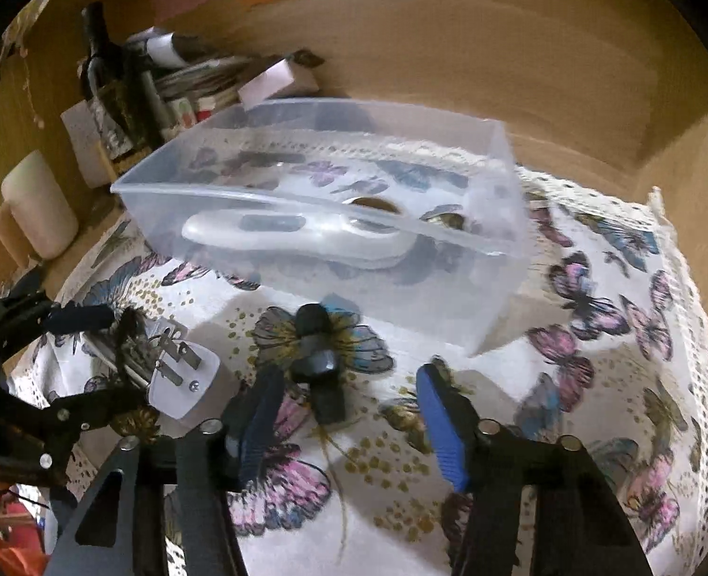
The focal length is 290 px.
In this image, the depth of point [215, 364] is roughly 5 in.
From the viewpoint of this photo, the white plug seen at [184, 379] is 4 in away.
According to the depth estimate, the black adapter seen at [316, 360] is 5 in from the camera.
